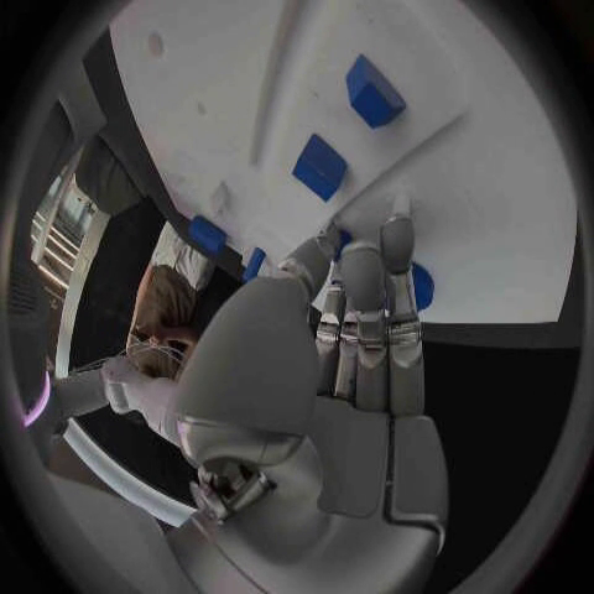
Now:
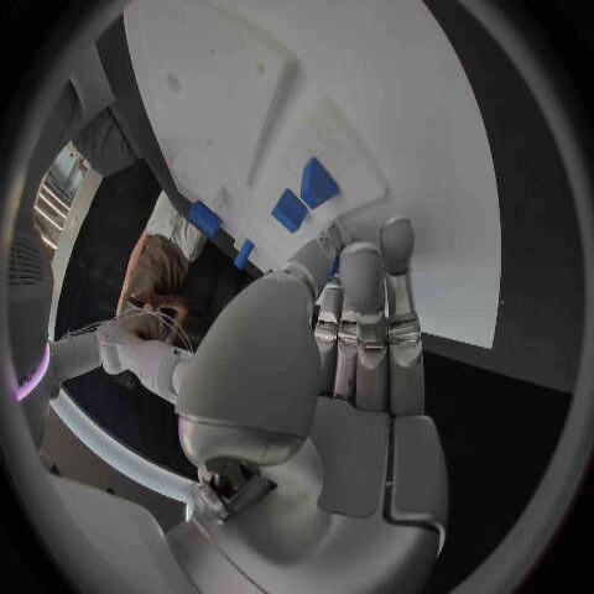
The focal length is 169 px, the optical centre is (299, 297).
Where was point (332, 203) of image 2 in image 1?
[387, 135]
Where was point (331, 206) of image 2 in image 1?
[384, 142]
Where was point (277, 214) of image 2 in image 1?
[301, 173]
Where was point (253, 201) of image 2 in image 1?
[260, 187]
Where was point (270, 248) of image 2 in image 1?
[285, 253]
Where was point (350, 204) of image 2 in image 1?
[418, 134]
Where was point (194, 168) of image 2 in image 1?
[187, 164]
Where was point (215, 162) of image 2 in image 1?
[210, 143]
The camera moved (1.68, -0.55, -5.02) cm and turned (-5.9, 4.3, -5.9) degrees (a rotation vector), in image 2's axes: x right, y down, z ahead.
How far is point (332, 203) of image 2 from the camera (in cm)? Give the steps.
Match in image 1: (387, 135)
Lens distortion: too large to triangulate
Depth by eye ≈ 9.9 cm
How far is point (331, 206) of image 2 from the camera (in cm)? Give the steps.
Match in image 1: (384, 142)
Lens distortion: too large to triangulate
Depth by eye ≈ 10.1 cm
